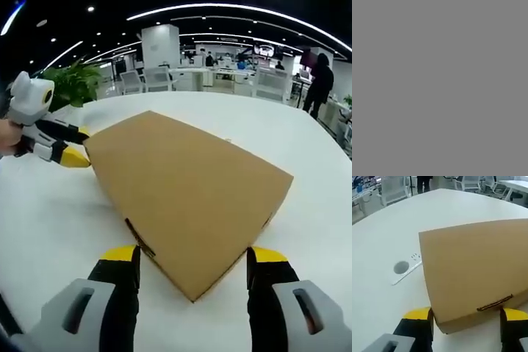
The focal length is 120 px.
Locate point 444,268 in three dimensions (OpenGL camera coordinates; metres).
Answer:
(0.006, -0.005, -0.139)

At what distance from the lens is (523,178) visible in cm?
259.5

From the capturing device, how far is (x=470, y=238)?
17.5 cm

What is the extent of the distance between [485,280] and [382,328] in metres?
0.199

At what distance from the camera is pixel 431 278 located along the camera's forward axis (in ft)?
0.435

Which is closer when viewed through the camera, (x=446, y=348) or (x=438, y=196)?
(x=446, y=348)

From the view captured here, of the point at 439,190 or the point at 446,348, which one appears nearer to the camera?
the point at 446,348

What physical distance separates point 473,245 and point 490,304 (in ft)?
0.288

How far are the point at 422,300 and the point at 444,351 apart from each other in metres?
0.100

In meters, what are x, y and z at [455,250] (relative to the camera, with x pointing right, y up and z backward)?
(0.020, 0.019, -0.159)

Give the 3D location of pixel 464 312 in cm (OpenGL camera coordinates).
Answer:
(2.1, -4.4, -10.3)

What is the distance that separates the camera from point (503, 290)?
11.1cm

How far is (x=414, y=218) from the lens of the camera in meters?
0.471

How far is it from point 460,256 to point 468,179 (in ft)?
9.213

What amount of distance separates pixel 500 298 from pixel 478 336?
0.096 m

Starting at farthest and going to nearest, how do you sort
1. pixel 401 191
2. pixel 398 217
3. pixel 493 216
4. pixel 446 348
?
pixel 401 191, pixel 398 217, pixel 493 216, pixel 446 348

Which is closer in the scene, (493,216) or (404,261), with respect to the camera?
(404,261)

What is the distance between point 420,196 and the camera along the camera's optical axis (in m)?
0.738

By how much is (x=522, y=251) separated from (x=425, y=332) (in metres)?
0.163

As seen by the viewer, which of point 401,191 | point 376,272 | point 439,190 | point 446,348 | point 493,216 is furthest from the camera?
point 401,191

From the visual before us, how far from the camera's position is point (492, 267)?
0.433ft

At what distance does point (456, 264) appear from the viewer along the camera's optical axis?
14.1 centimetres

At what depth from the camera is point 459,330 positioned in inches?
5.31
